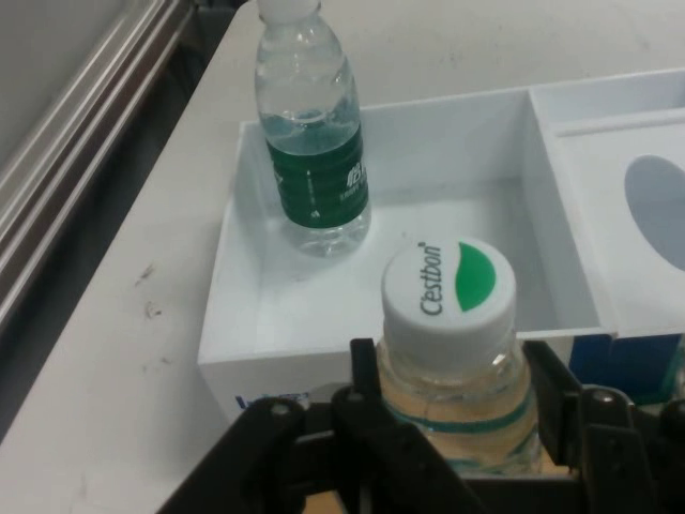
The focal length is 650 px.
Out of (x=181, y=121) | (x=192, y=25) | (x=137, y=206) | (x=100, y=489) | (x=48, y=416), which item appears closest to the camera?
(x=100, y=489)

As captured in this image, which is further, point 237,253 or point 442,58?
point 442,58

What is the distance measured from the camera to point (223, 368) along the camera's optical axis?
31.5cm

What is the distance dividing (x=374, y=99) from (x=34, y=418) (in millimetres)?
367

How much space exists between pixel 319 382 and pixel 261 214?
7.02 inches

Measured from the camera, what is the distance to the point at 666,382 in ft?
1.03

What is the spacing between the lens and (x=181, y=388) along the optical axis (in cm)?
39.9

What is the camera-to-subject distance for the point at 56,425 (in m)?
0.39

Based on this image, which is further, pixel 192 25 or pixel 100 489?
pixel 192 25

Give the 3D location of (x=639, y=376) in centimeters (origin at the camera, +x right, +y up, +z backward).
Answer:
(14.1, -5.7, -31.1)

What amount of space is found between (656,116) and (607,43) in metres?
0.23

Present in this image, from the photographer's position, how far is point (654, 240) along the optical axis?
1.068 ft

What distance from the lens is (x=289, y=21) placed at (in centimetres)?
33.5

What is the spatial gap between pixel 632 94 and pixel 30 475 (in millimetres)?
433

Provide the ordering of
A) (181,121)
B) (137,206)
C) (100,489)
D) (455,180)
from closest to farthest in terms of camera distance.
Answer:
(100,489)
(455,180)
(137,206)
(181,121)

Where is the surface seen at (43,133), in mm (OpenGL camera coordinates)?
(-318, 131, -694)

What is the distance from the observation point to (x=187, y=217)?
0.51 metres

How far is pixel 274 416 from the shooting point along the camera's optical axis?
135 millimetres

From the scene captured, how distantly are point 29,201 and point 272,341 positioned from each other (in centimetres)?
35.4

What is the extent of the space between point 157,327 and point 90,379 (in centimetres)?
5.2

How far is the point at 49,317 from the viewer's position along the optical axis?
0.75 meters

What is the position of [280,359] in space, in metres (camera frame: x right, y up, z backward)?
(-0.030, -0.049, -0.309)

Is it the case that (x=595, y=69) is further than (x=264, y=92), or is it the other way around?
(x=595, y=69)
